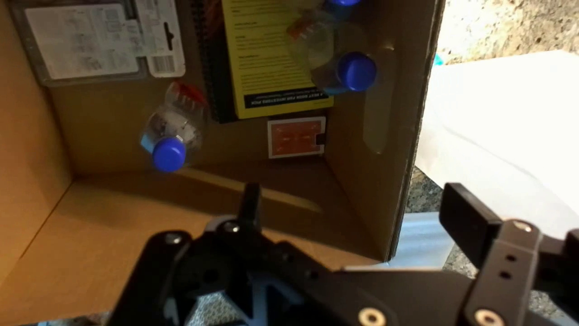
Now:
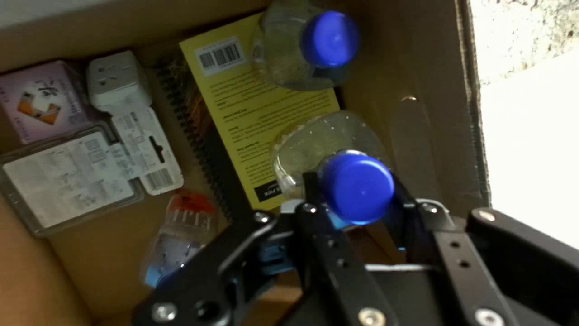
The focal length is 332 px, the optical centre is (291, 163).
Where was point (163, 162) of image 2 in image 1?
[170, 49]
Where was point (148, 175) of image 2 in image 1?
[155, 57]
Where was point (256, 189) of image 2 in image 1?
[245, 96]
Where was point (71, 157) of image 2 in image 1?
[90, 20]
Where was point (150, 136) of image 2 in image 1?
[165, 22]
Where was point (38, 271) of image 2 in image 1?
[41, 114]
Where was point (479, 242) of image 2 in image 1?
on the gripper
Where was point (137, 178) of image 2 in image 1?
[144, 57]
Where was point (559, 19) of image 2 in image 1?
[534, 25]
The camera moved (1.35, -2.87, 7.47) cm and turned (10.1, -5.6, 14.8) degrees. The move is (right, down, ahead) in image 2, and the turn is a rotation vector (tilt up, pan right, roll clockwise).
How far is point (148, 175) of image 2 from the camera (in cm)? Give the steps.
Same point in image 1: (155, 57)
Lens distortion: small
Corrected for the turn = (155, 57) rotated by (-10.1, 5.6, -14.8) degrees = (181, 152)
Disparity in x = 181 - 148 = 33 px
Pixels from centre = 181 - 291 = -110 px
Depth = (focal length * move right - pixels from centre * move ahead) / disparity = (332 * 1.35 - (-110) * 7.47) / 33 = (448.2 - (-821.7)) / 33 = 1269.9 / 33 = 38.5 cm
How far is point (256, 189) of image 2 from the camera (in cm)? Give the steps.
Same point in image 1: (245, 96)
Lens distortion: small
Corrected for the turn = (245, 96) rotated by (-10.1, 5.6, -14.8) degrees = (270, 165)
Disparity in y = 165 - 189 = -24 px
Pixels from centre = 165 - 163 = 2 px
Depth = (focal length * move down - pixels from centre * move ahead) / disparity = (332 * (-2.87) - 2 * 7.47) / (-24) = (-952.84 - 14.94) / (-24) = -967.78 / (-24) = 40.3 cm
